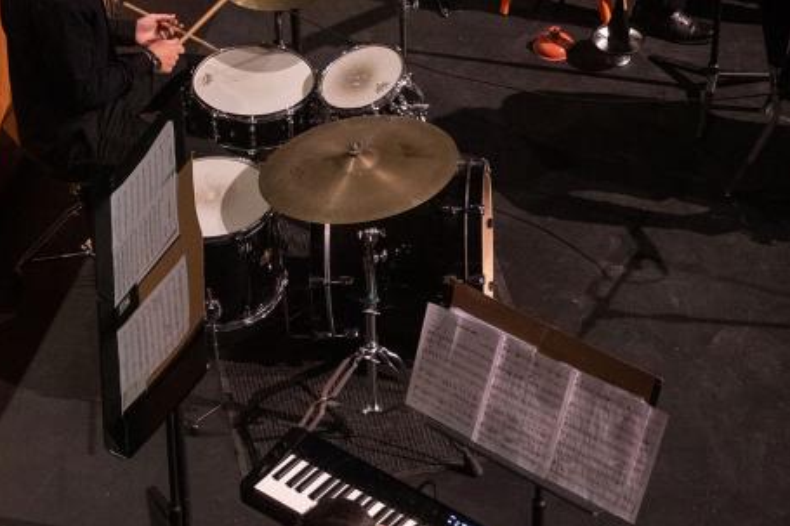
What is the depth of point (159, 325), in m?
4.398
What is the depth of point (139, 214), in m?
4.484
